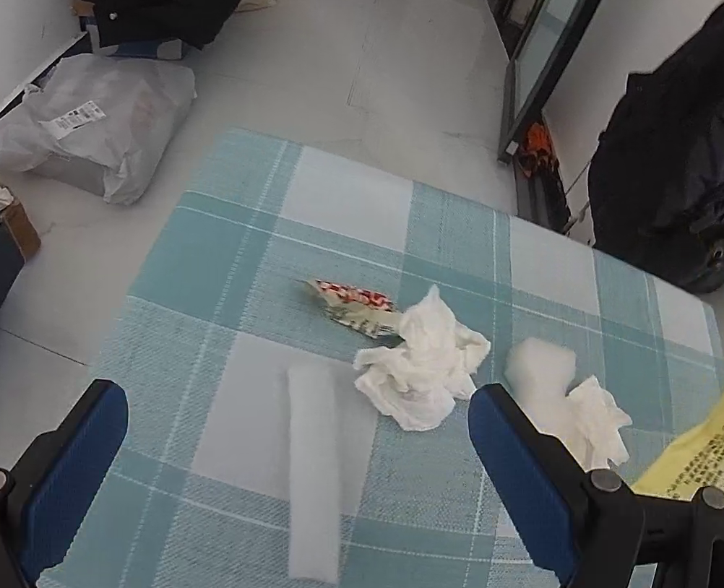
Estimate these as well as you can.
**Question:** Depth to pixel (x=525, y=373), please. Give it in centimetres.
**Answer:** 21.6 centimeters

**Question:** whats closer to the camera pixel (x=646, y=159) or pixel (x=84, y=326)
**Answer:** pixel (x=646, y=159)

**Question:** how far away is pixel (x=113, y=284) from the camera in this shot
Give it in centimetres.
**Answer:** 63.7 centimeters

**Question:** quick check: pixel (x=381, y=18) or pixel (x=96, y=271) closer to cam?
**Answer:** pixel (x=96, y=271)

